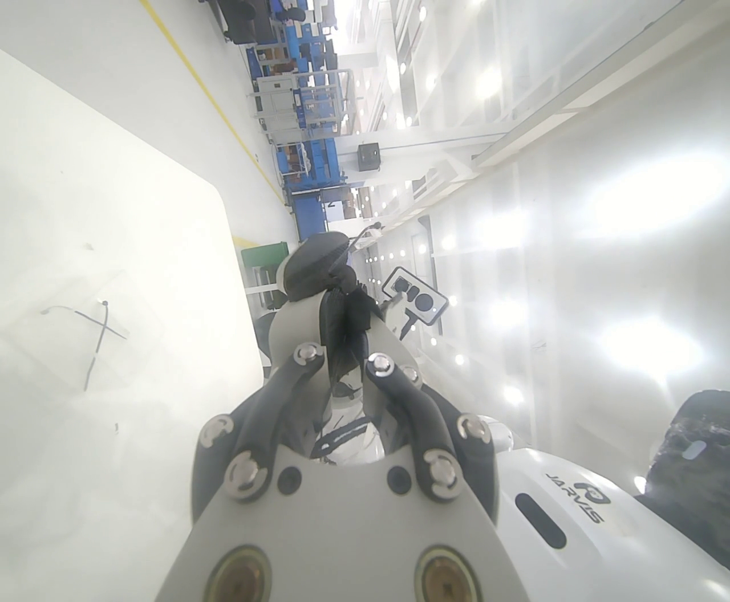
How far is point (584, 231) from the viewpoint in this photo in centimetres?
261.9

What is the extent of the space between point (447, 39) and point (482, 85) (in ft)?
4.130

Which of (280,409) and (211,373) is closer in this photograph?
(280,409)

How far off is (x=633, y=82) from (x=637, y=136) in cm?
41.2

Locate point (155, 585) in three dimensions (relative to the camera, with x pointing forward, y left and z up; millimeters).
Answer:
(279, 214, -314)

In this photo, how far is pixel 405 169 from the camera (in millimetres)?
4862

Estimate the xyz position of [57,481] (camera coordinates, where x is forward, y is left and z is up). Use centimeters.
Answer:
(21.5, 24.7, -15.4)

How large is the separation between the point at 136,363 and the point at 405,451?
36.6 cm

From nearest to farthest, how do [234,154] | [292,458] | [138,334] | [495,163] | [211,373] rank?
[292,458], [138,334], [211,373], [234,154], [495,163]

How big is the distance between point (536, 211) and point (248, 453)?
13.471 ft

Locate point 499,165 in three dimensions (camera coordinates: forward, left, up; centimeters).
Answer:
(390.2, -227.1, 204.4)

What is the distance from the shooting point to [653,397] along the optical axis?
2.360m

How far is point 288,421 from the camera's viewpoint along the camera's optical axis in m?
0.082

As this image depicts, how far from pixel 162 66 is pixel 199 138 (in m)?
0.454

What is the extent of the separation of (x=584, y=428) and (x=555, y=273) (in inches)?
80.90

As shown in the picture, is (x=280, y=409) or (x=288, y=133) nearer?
(x=280, y=409)

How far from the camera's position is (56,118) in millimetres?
258

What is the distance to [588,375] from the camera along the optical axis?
2979 mm

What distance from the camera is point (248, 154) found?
11.696 feet

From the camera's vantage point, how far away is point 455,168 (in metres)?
4.197

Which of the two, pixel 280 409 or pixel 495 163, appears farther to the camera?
pixel 495 163

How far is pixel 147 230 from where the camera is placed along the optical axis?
1.195ft

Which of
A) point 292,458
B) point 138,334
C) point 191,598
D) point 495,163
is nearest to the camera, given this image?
point 191,598
